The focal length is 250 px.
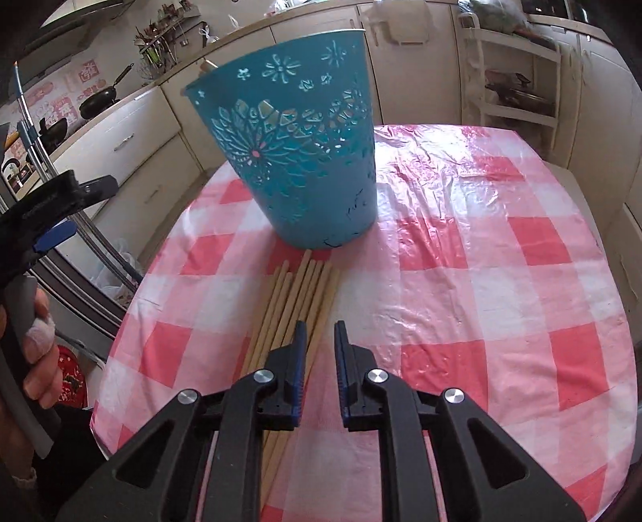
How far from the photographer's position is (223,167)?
369 mm

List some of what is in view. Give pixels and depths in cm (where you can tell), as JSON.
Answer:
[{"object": "teal cut-out plastic holder", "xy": [297, 161], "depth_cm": 13.4}, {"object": "pink-and-white checked tablecloth", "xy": [502, 281], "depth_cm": 14.2}, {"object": "white rack", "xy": [518, 114]}]

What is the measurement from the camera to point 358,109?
12.6cm

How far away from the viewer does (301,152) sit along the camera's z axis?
13.0 cm

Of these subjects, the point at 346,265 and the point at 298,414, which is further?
the point at 346,265

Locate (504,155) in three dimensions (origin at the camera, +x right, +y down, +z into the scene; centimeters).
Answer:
(23.4, -14.5, 22.5)

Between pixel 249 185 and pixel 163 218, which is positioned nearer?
pixel 249 185

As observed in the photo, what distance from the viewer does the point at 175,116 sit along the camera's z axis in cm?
101.7

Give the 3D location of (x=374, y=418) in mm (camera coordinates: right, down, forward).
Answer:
(17, 47, 66)

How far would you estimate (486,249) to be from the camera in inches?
6.35

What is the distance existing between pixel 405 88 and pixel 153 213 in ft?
4.339

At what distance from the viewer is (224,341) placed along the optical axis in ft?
0.564

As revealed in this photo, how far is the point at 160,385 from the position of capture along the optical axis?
156mm

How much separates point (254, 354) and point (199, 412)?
97mm

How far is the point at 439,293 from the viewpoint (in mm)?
153

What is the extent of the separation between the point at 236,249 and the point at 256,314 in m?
0.084

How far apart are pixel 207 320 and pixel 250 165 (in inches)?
5.05

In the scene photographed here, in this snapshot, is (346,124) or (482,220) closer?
(346,124)
